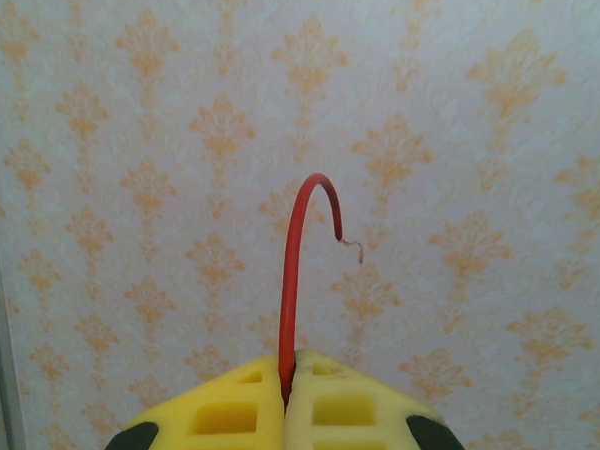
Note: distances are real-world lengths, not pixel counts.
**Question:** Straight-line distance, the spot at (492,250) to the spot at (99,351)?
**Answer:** 42.4 centimetres

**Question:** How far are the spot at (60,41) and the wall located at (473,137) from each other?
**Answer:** 36.2 centimetres

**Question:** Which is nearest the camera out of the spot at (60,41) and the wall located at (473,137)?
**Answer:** the wall located at (473,137)

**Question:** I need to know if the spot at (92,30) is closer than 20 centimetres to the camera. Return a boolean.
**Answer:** false

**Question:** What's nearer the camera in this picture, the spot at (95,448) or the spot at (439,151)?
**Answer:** the spot at (439,151)

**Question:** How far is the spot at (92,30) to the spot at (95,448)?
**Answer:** 49.3 centimetres

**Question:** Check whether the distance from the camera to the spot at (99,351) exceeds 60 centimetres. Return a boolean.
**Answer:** false

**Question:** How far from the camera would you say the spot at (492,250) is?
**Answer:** 30.2 centimetres

